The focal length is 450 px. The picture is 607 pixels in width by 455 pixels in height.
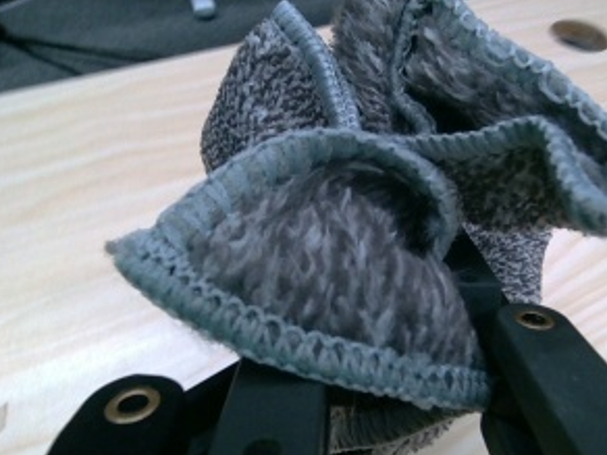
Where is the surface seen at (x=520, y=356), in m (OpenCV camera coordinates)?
(0.032, 0.019, 0.063)

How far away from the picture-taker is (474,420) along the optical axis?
0.608 feet

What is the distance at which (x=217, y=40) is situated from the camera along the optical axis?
1501 millimetres

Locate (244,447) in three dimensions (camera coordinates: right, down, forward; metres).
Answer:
(-0.007, 0.026, 0.054)

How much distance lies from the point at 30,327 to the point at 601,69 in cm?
41.3

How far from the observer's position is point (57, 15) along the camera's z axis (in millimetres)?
1581

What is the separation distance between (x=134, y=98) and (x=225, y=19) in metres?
1.414

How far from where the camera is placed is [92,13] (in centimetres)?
159.5

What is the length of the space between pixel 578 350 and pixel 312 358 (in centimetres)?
4.0

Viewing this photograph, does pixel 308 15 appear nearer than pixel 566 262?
No

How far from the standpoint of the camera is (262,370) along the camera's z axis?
6.7 cm

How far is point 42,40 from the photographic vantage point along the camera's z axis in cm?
150.1

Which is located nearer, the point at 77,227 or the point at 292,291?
the point at 292,291

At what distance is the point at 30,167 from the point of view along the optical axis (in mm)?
277

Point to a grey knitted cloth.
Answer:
(377, 217)

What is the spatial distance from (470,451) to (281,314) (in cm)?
15.4

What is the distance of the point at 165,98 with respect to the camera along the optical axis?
31.3 cm

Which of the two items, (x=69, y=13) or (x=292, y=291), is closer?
(x=292, y=291)
